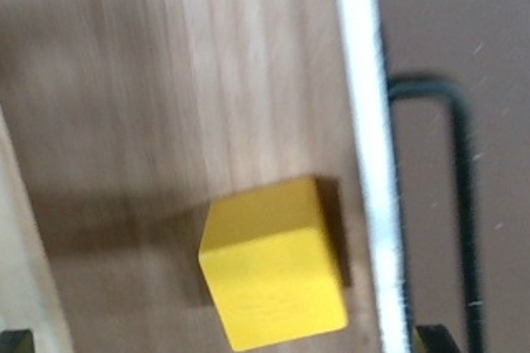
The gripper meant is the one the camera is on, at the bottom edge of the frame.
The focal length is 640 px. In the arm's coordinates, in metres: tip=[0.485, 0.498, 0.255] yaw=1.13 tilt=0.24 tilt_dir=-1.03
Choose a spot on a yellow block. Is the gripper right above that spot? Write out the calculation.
Yellow block: pixel (274, 264)
Spot straight below the gripper: (279, 146)
Gap right in the image ≈ 0.003 m
Gap up in the image ≈ -0.030 m
Image right, in the arm's axes = (cos(yaw), sin(yaw)) = (cos(1.13), sin(1.13)) = (0.427, 0.904)
Image up, in the arm's axes = (-sin(yaw), cos(yaw)) = (-0.904, 0.427)
Move = gap right × image right + gap up × image up = 0.003 × (0.427, 0.904) + (-0.030) × (-0.904, 0.427) = (0.028, -0.010) m
Goal = tip + move = (0.485, 0.498) + (0.028, -0.010) = (0.513, 0.488) m
Length of the move = √(0.028² + (-0.010)²) = 0.030 m
Lined up (within 0.02 m)? 0.030 ≥ 0.02, so no
